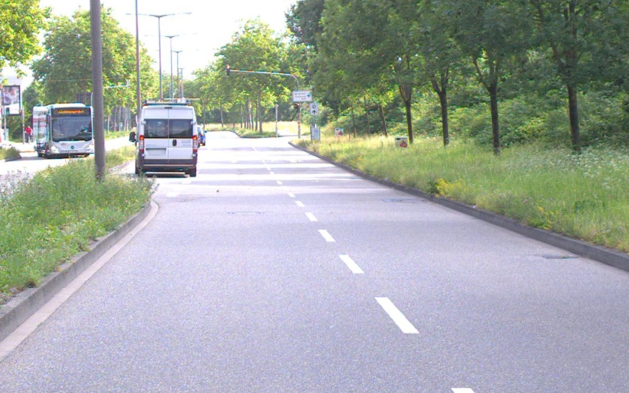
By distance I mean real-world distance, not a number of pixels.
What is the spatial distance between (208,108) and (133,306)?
47342mm

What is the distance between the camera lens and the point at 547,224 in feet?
89.4

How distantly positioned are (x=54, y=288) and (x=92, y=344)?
2.86 m

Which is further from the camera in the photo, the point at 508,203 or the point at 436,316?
the point at 508,203

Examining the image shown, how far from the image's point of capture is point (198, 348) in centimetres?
1276

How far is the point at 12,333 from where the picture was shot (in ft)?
42.3

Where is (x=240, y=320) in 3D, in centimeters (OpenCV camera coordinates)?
(-60, 99, 1465)

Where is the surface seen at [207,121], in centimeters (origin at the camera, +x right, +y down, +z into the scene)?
(-370, -258, 6286)

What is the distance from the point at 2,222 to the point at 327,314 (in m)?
6.22

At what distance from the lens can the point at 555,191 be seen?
31578 millimetres

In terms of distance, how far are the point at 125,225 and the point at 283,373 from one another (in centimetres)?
1387

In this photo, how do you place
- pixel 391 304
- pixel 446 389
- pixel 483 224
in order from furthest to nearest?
pixel 483 224, pixel 391 304, pixel 446 389

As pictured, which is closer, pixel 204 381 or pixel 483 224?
pixel 204 381

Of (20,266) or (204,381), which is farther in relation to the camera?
(20,266)

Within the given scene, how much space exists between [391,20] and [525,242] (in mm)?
50929

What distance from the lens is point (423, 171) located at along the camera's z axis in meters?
49.9

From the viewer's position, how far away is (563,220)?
26443 millimetres

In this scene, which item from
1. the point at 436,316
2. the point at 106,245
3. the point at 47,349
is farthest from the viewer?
the point at 106,245

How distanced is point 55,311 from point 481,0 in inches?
1250

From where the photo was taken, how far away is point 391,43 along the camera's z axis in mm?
77165

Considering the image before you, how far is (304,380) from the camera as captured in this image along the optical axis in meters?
11.2

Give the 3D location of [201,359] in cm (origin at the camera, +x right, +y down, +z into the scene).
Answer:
(-76, 108, 1214)

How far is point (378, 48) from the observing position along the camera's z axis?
262 feet
